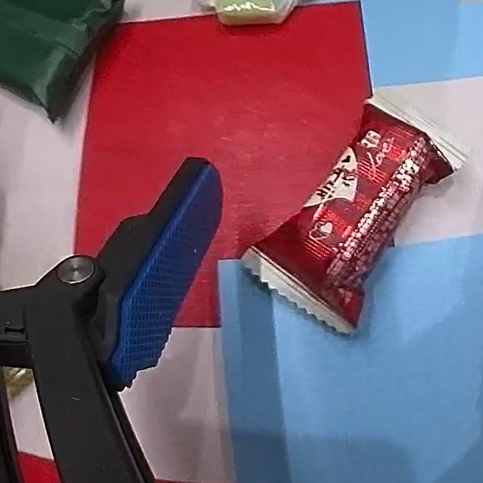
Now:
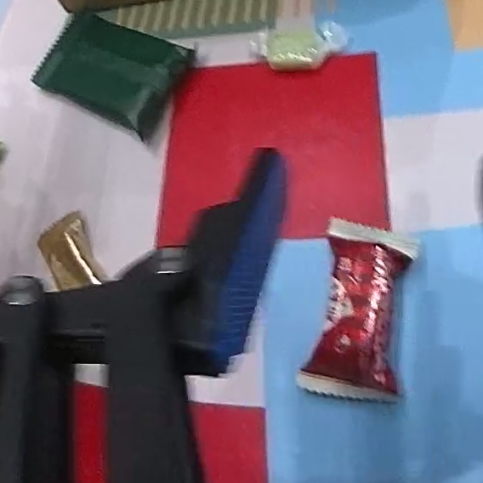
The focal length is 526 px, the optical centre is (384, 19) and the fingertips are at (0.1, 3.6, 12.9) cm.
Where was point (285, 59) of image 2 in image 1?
[240, 11]
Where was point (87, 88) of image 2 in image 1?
out of view
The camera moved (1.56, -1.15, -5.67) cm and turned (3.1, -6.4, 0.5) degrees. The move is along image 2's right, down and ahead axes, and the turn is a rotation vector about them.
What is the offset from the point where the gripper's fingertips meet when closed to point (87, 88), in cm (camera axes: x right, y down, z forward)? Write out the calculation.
Same point in image 1: out of view, so can't triangulate
Depth by eye ≈ 22.7 cm
Right of the camera ≈ -14.6 cm
Down from the camera ≈ 3.4 cm
Offset = (right, down, depth) - fingertips = (-14.6, 3.4, 22.7) - (0.1, 3.6, 12.9) = (-14.7, -0.2, 9.8) cm
Would the fingertips close on that exact spot? no
